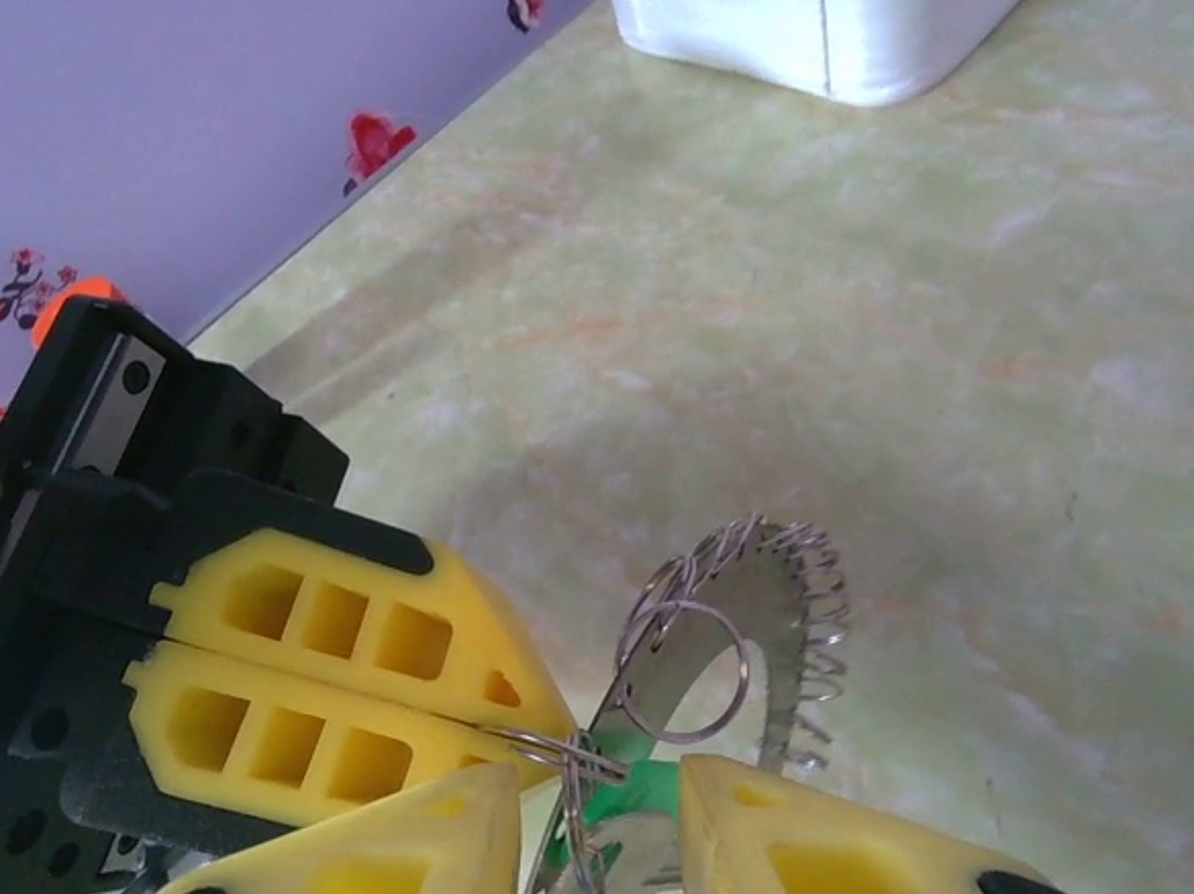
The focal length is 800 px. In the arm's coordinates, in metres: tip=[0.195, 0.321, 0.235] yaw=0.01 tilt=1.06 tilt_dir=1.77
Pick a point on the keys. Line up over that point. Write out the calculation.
Keys: at (605, 799)
Going straight down, the gripper lands at: (676, 850)
Error right in the image ≈ -0.009 m
Error up in the image ≈ 0.007 m
Image right, in the arm's axes = (cos(yaw), sin(yaw)) = (cos(0.01), sin(0.01)) = (1.000, 0.010)
Image up, in the arm's axes = (-sin(yaw), cos(yaw)) = (-0.010, 1.000)
Move = error right × image right + error up × image up = -0.009 × (1.000, 0.010) + 0.007 × (-0.010, 1.000) = (-0.009, 0.007) m
New position = tip + move = (0.195, 0.321) + (-0.009, 0.007) = (0.186, 0.328) m
Length of the move = √((-0.009)² + 0.007²) = 0.011 m
Lined up to begin with (within 0.02 m)? 0.011 < 0.02, so yes
